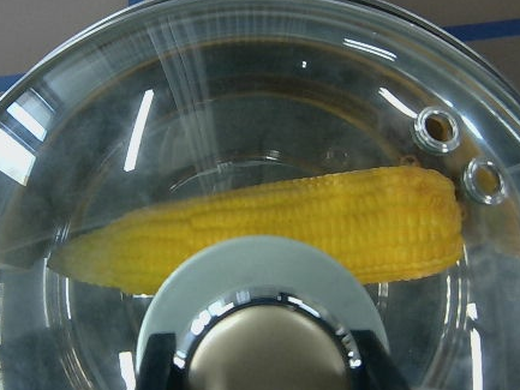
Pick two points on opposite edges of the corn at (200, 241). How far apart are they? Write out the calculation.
True size ≈ 16.6 cm
Opposite edges: (52, 255), (460, 217)
Size in the image = √((460 − 52)² + (255 − 217)²) = 410 px
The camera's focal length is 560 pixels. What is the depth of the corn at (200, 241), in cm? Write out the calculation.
Depth = focal length × true size / size in the image = 560 × 16.6 / 410 = 22.7 cm
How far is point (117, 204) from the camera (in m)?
0.246
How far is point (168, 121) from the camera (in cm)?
24.1
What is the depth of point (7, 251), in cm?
21.5
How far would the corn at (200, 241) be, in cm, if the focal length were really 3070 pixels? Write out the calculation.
Depth = focal length × true size / size in the image = 3070 × 16.6 / 410 = 124.3 cm
